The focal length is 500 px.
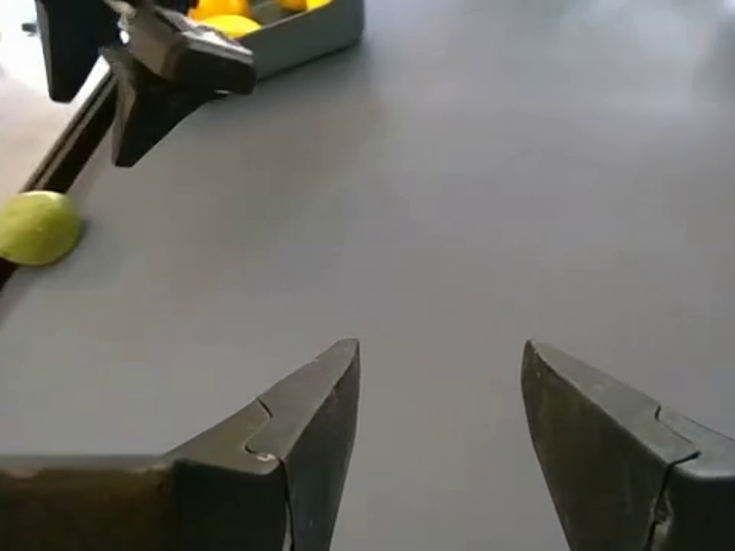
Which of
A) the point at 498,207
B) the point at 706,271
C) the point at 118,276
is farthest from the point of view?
the point at 118,276

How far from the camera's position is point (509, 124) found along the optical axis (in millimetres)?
370

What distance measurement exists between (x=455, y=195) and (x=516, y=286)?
0.084 meters

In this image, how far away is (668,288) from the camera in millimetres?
279

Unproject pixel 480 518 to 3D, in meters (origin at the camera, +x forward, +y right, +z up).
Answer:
(0.240, 0.056, -0.120)

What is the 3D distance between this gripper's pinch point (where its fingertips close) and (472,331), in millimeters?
189

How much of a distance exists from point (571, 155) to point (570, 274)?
99 mm

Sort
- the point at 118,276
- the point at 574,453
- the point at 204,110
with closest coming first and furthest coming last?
the point at 574,453 < the point at 118,276 < the point at 204,110

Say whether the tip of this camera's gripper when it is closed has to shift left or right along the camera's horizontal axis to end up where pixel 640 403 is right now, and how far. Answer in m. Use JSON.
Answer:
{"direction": "right", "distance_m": 0.026}

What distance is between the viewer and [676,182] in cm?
31.5

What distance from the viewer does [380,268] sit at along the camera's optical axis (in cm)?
32.8

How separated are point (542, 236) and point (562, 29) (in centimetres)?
21.6

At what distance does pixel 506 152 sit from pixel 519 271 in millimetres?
102

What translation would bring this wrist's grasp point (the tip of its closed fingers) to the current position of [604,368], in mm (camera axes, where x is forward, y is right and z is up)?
(156, 114, -30)

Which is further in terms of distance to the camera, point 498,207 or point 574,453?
point 498,207

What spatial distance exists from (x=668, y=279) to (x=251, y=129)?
336 millimetres

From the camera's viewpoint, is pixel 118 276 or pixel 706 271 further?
pixel 118 276

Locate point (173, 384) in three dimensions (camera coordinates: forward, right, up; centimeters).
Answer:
(31.6, -12.1, -6.9)

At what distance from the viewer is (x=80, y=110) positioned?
46.4cm

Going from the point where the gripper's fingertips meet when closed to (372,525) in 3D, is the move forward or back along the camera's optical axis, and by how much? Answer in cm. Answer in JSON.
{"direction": "forward", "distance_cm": 14.1}

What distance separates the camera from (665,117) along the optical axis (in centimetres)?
34.4

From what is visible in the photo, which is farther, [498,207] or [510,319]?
[498,207]

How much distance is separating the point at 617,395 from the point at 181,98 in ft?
0.933

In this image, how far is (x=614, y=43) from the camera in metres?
0.394

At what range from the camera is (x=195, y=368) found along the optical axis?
1.046 feet

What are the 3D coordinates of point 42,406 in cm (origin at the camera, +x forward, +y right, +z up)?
(32.8, -20.9, -8.4)

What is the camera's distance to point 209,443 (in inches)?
2.52
